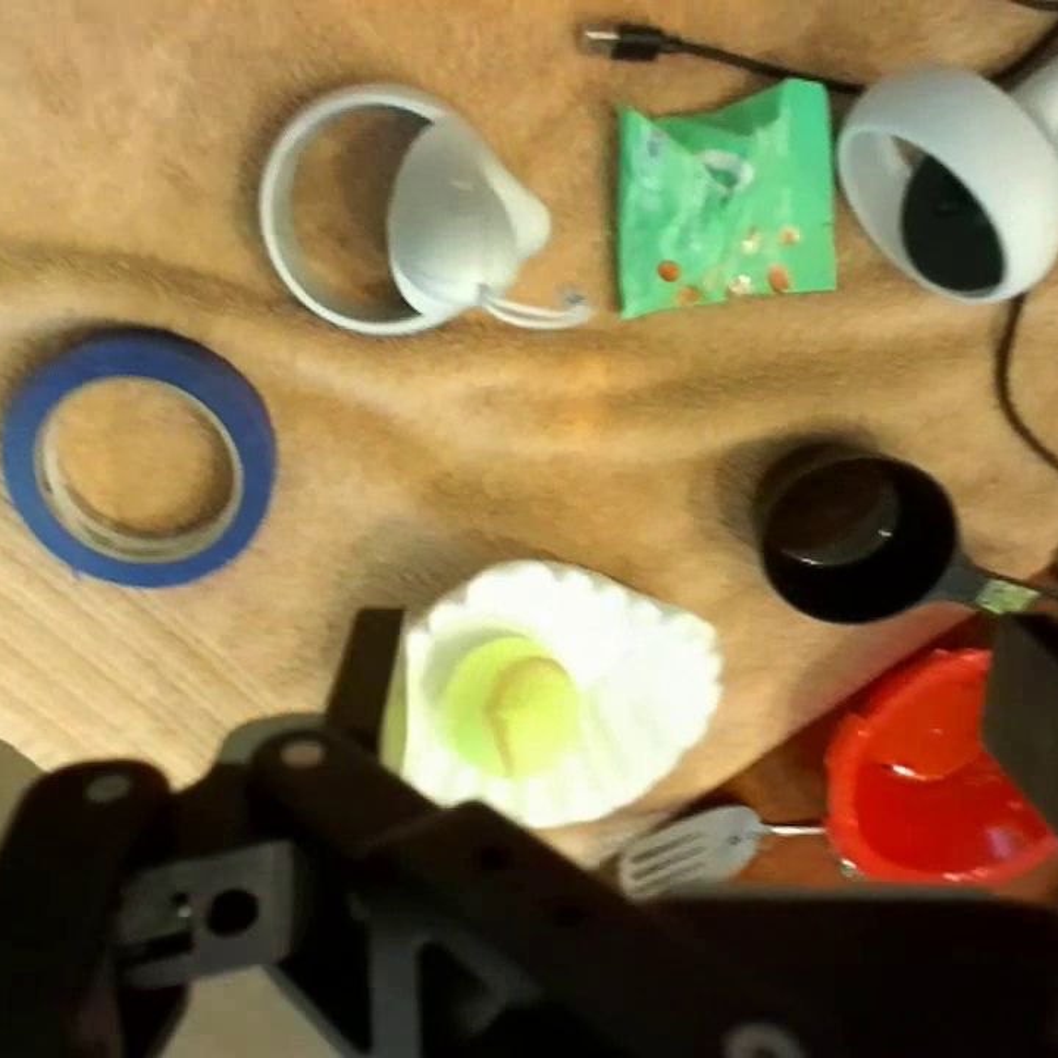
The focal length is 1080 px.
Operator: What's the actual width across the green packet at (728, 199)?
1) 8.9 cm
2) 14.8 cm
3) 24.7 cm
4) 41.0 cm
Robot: 1) 8.9 cm
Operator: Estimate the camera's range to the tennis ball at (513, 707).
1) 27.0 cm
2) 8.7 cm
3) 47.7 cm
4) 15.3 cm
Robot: 3) 47.7 cm
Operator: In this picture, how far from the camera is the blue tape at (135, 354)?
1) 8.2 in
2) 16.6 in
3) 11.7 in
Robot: 2) 16.6 in
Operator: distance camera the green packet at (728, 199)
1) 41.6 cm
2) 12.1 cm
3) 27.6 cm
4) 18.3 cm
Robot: 1) 41.6 cm
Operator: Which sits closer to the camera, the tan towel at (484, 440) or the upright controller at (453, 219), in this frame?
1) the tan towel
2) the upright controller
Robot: 2) the upright controller
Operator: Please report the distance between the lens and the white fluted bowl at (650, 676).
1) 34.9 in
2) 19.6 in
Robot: 2) 19.6 in
